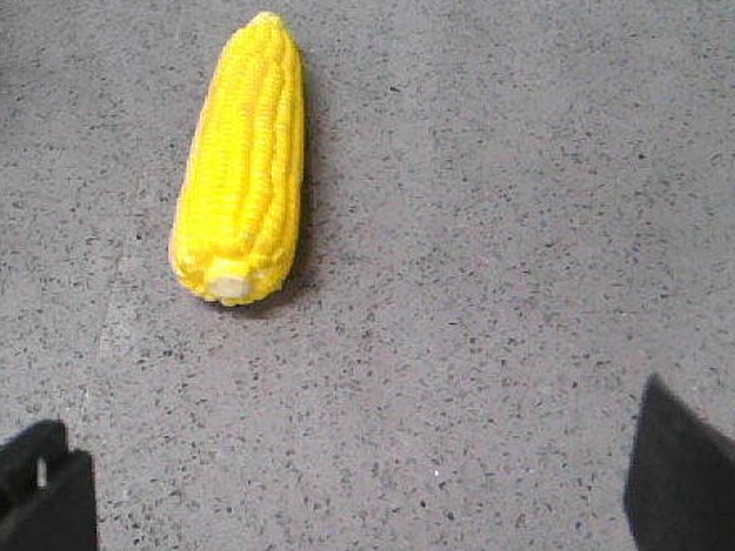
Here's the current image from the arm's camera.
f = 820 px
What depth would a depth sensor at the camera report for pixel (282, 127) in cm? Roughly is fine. 35
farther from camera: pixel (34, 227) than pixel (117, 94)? Nope
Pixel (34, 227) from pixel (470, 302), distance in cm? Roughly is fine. 20
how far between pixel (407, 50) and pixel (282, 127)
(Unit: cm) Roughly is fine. 13
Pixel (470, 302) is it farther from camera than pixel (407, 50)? Nope
